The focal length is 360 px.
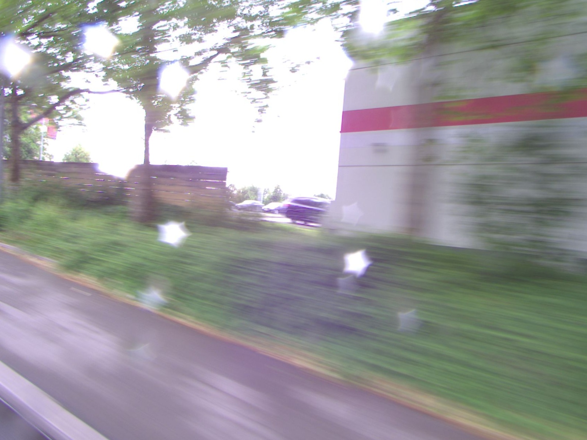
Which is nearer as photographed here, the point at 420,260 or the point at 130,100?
the point at 130,100

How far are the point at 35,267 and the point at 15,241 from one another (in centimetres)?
181

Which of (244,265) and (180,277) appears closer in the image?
(244,265)

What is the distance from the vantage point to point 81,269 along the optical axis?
6369 mm

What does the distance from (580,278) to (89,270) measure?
7.31 meters

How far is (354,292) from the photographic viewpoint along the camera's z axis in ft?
13.5

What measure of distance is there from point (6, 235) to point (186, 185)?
5.65 meters

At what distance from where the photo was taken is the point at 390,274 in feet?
15.4

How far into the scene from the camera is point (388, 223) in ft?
41.9

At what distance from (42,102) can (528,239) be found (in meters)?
20.1

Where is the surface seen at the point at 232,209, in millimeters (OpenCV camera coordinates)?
(-1270, -202, 7469)

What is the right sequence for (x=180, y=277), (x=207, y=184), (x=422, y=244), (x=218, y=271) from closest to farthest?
(x=218, y=271) → (x=180, y=277) → (x=422, y=244) → (x=207, y=184)

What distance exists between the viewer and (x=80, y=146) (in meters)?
68.6

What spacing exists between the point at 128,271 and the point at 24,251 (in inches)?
138

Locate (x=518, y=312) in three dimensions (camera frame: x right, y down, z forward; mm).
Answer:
(2342, 930, 3802)

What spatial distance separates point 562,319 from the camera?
353 centimetres

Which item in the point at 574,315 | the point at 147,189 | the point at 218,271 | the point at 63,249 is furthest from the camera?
the point at 147,189

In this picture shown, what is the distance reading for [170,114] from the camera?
435 cm

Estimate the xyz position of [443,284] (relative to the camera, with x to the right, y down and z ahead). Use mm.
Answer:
(1695, 705, 4126)

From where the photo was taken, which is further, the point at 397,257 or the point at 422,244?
the point at 422,244

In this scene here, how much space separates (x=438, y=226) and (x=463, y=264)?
6271 mm

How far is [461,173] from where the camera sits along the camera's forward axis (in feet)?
35.1

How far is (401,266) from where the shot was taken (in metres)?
4.97
